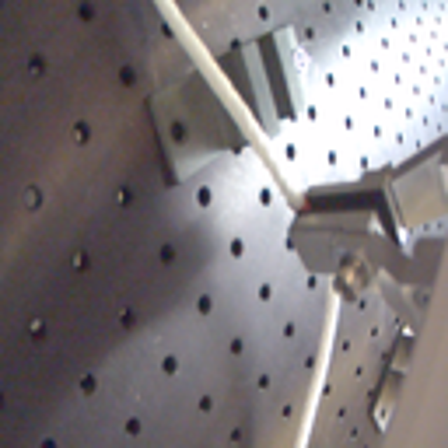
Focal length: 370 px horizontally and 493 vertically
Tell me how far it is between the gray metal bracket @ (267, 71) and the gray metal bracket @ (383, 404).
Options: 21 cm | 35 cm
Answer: 21 cm
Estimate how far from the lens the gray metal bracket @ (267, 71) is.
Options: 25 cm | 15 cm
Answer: 15 cm
